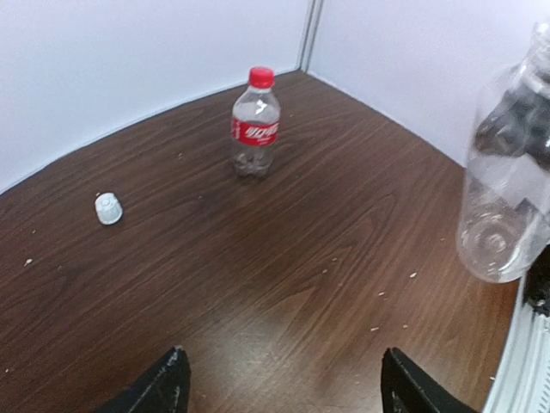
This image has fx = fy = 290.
### Would it be false to say the white cap at pixel (107, 206) is to the right of the red cap at pixel (262, 77) from the camera's view?
(a) no (b) yes
b

### To move the view from the bottle at pixel (256, 111) over to the white cap at pixel (107, 206), should the camera pan left or right?
(a) left (b) right
a

### If rows were numbered upward starting from the bottom edge, which of the white cap at pixel (107, 206) or the red cap at pixel (262, 77) would be in a lower-numbered row?
(a) the white cap (b) the red cap
a

